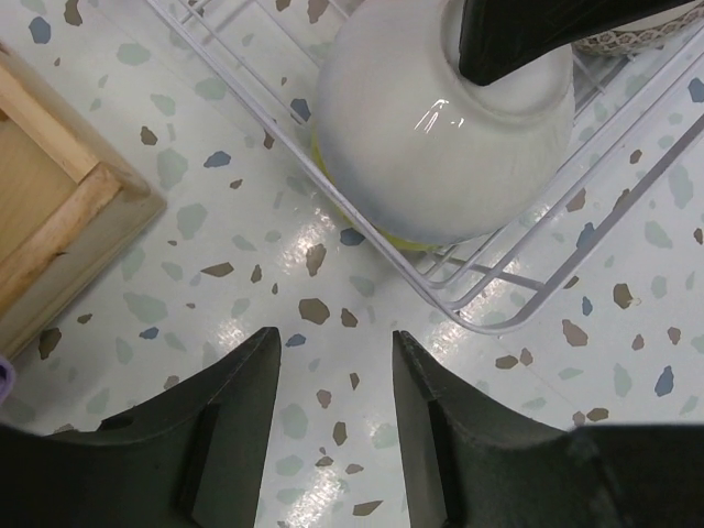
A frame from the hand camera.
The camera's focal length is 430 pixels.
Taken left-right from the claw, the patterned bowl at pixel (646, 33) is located 159 millimetres to the right.
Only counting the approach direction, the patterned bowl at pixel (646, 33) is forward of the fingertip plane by 156 millimetres.
